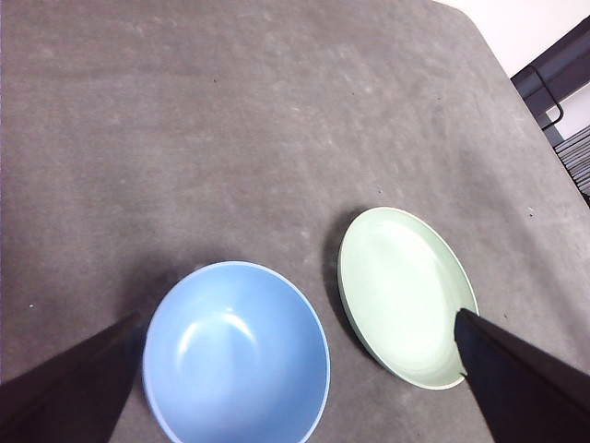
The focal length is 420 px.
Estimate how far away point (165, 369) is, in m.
0.292
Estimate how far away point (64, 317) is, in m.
0.285
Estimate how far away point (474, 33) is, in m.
1.007
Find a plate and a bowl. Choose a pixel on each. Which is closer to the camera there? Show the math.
Plate: pixel (407, 293), depth ≈ 47.2 cm
Bowl: pixel (235, 353), depth ≈ 33.5 cm
Compare the depths: 33.5 < 47.2
Answer: bowl
